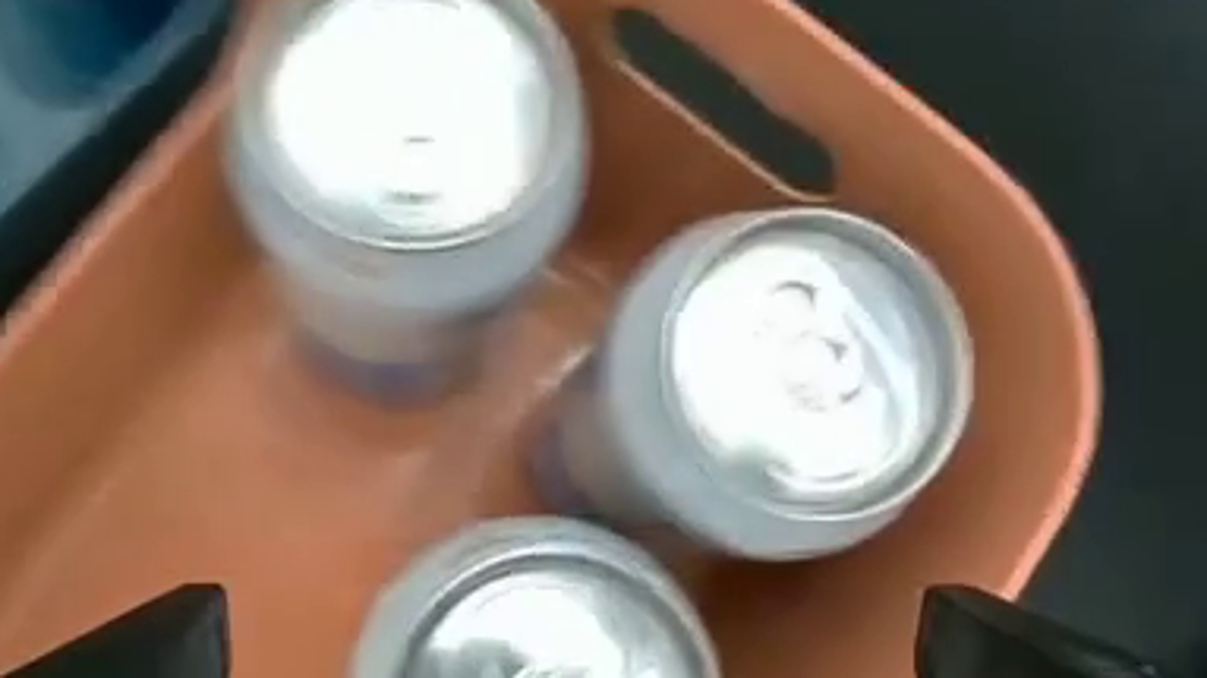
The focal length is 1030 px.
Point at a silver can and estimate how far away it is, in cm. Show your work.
Pixel: (764, 405)
Edge pixels: (681, 534), (883, 230)
Apparent size = √((883 - 681)² + (534 - 230)²) = 365 px
Physical size ≈ 6.5 cm
Depth = focal length · physical size / apparent size = 1030 · 6.5 / 365 = 18.3 cm
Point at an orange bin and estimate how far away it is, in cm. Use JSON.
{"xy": [133, 461], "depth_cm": 28.2}
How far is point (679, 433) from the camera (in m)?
0.178
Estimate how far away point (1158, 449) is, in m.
0.321
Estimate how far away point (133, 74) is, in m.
0.218
